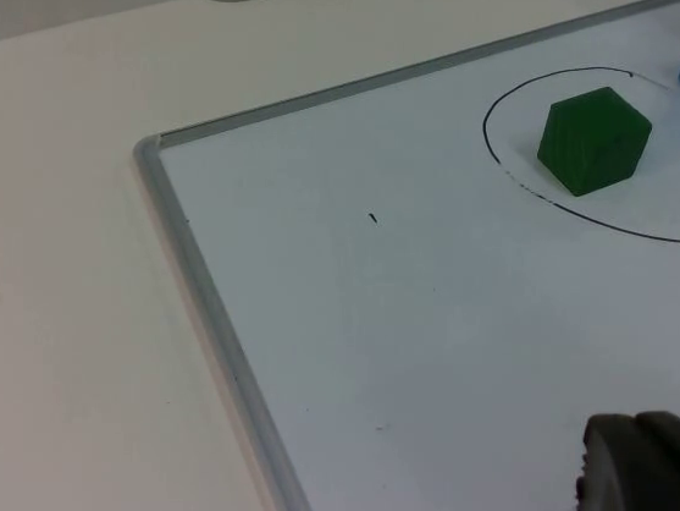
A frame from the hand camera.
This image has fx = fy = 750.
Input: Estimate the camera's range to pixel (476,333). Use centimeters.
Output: I'd say 45.8 centimeters.
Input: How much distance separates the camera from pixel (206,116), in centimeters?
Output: Somewhere near 60.7 centimeters.
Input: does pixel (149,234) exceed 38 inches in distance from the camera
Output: No
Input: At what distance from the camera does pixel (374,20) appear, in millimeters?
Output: The depth is 706 millimeters.
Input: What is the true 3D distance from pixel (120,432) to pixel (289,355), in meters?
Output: roughly 0.104 meters
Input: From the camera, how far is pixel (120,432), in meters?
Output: The depth is 0.415 meters.
